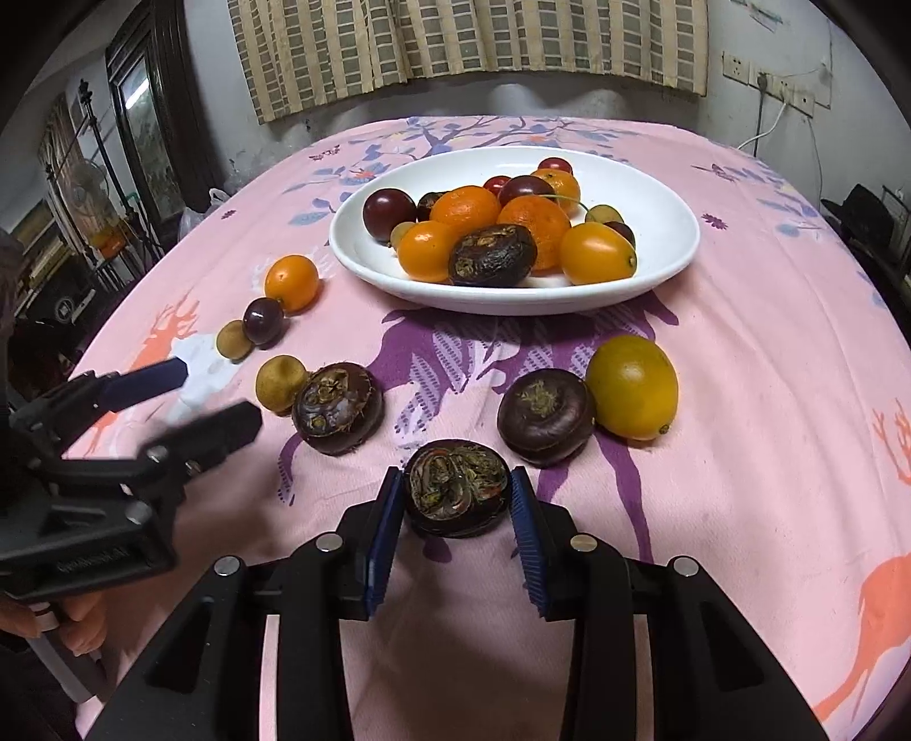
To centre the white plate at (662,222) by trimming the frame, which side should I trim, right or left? left
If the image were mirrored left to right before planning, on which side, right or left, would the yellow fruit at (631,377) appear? left
